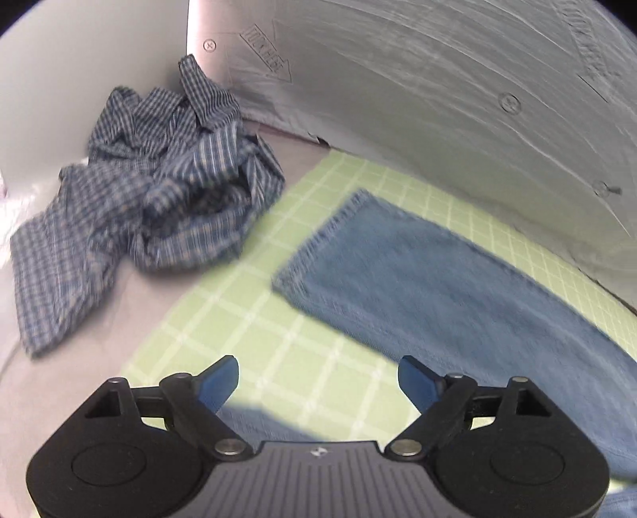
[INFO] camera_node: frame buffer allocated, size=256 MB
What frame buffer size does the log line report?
The log line reports a frame buffer size of 256 MB.
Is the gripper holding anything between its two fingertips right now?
No, nothing is held between the fingertips.
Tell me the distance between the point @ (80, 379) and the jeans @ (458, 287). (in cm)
Approximately 36.3 cm.
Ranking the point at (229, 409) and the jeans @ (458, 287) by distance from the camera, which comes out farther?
The jeans @ (458, 287).
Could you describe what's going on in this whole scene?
A black two-fingered gripper with blue tips reaches in from the bottom of the view, towards some blue denim spread over a light green checked surface. A crumpled dark blue checked garment lies to the left, and shiny silvery sheeting with embossed arrows rises behind everything.
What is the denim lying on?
A light green checked surface
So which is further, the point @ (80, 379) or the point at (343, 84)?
The point at (343, 84).
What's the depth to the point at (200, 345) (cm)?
Approximately 21.4 cm.
